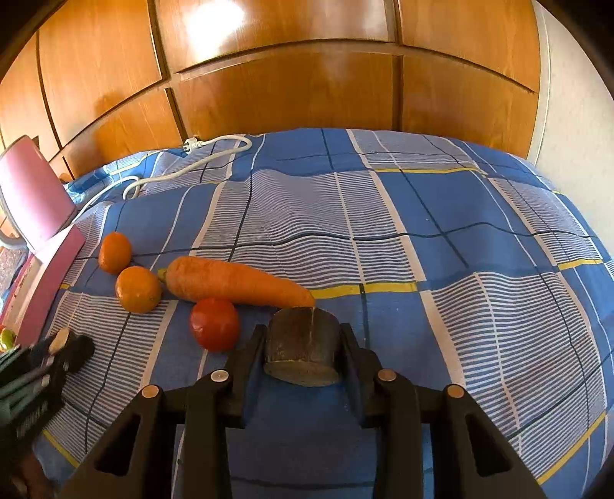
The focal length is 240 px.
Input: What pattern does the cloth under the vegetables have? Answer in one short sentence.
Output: It has a plaid pattern of blue, white and yellow.
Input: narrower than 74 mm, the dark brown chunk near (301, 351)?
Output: yep
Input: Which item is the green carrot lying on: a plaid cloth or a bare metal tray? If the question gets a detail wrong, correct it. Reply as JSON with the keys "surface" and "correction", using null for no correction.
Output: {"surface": "plaid cloth", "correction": "The carrot is orange, not green."}
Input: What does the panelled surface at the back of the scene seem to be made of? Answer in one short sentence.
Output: It seems to be made of varnished wood.
